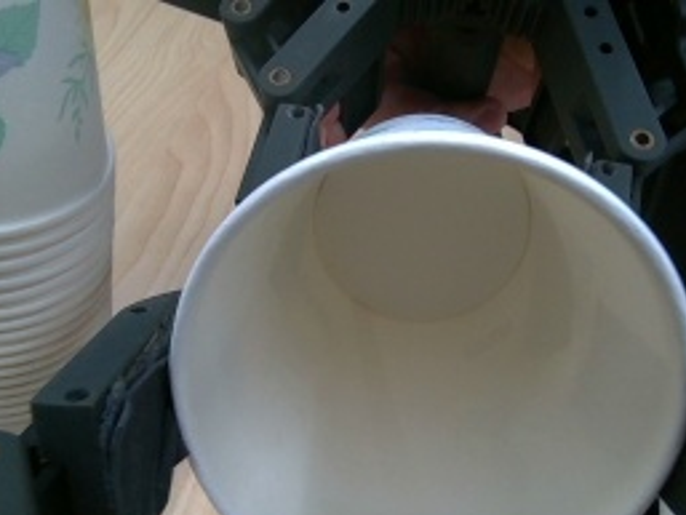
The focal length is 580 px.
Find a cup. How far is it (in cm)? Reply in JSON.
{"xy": [436, 348], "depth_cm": 15.0}
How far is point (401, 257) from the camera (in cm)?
15.4
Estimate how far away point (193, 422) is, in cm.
8.5
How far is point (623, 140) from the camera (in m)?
0.12
